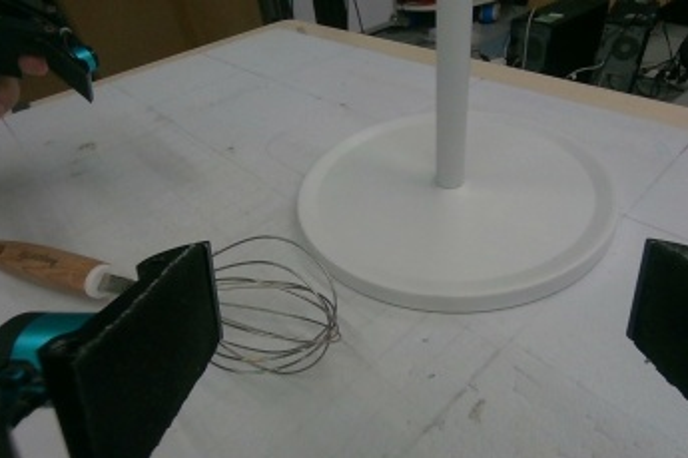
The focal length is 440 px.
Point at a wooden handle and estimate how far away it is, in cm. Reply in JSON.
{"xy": [42, 263], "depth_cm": 25.6}
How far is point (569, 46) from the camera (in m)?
1.543
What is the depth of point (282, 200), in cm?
31.8
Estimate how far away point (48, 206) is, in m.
0.345
